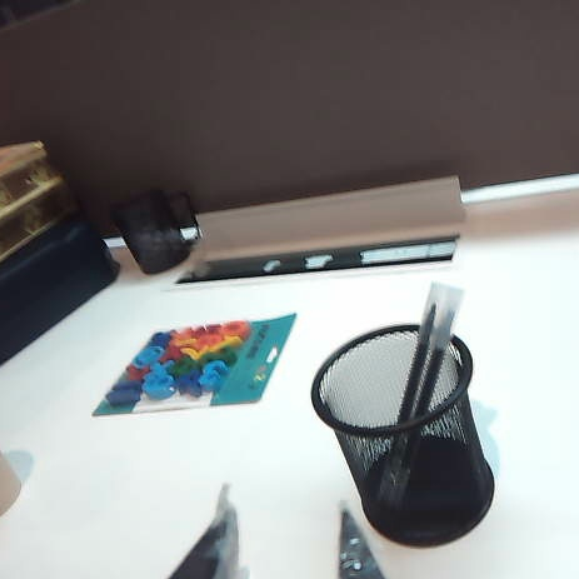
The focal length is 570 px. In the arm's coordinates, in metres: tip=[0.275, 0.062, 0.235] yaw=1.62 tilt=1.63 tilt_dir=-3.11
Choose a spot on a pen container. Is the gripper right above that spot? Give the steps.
Pen container: at (413, 438)
Where the gripper would land: below the picture
Gap right in the picture ≈ 0.008 m
Gap up in the picture ≈ 0.151 m
Picture right, in the arm's axes = (cos(yaw), sin(yaw)) = (cos(1.62), sin(1.62)) = (-0.049, 0.999)
Picture up, in the arm's axes = (-sin(yaw), cos(yaw)) = (-0.999, -0.049)
Move = gap right × picture right + gap up × picture up = 0.008 × (-0.049, 0.999) + 0.151 × (-0.999, -0.049) = (-0.151, 0.001) m
Target = tip + move = (0.275, 0.062) + (-0.151, 0.001) = (0.124, 0.063) m
Distance to move = √((-0.151)² + 0.001²) = 0.151 m
Lined up (within 0.02 m)? 0.151 ≥ 0.02, so no
